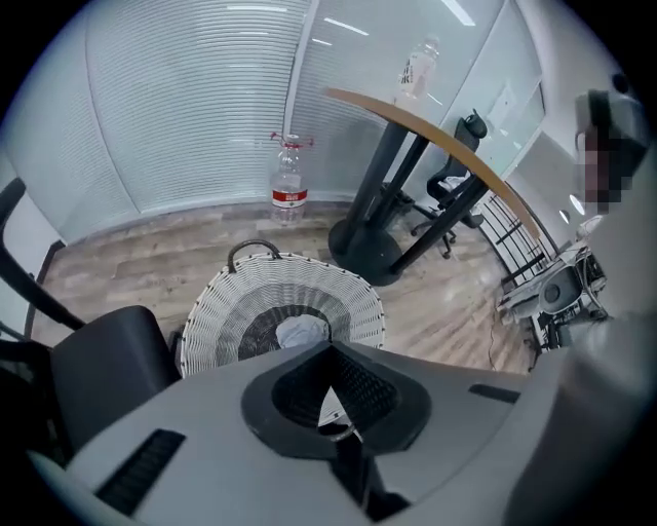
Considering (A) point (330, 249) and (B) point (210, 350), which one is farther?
(A) point (330, 249)

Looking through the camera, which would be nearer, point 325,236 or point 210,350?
point 210,350

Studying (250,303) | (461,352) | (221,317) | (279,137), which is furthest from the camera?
(461,352)

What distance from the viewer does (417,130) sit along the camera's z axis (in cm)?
18.9

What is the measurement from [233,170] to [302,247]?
2.174 ft

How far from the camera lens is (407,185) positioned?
1230 millimetres

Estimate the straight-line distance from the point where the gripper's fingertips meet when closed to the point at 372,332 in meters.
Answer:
0.29

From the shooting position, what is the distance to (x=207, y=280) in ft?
2.15

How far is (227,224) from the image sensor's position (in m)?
0.86

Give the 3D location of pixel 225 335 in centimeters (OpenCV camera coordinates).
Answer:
(-28.8, 19.8, 36.6)

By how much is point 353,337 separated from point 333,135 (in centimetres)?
107.8

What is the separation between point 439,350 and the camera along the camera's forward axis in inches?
30.46

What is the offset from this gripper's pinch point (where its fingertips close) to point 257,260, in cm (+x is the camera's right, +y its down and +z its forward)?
(-17.8, -6.4, 24.1)

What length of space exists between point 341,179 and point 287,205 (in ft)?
1.74

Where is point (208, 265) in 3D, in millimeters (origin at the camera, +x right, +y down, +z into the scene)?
(-626, 4, 697)

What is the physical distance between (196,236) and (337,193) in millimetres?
1052

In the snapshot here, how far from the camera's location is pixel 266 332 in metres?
0.54

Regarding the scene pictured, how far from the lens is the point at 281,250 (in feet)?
2.85

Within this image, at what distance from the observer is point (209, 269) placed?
689 millimetres

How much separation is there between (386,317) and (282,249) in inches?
27.86

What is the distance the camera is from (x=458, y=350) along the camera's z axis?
2.620 ft

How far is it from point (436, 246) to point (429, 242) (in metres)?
0.83

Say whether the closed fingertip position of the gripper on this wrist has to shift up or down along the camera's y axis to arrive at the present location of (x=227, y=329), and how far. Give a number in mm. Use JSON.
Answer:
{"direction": "down", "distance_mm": 130}

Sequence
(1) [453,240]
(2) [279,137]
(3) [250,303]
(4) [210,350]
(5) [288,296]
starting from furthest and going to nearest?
(1) [453,240] → (2) [279,137] → (5) [288,296] → (3) [250,303] → (4) [210,350]

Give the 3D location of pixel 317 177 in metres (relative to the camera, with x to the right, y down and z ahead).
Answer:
(-0.076, -0.630, 1.026)

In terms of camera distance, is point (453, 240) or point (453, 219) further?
point (453, 240)

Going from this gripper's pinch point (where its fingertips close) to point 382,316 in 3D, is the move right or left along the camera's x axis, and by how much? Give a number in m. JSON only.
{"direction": "right", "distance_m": 0.119}
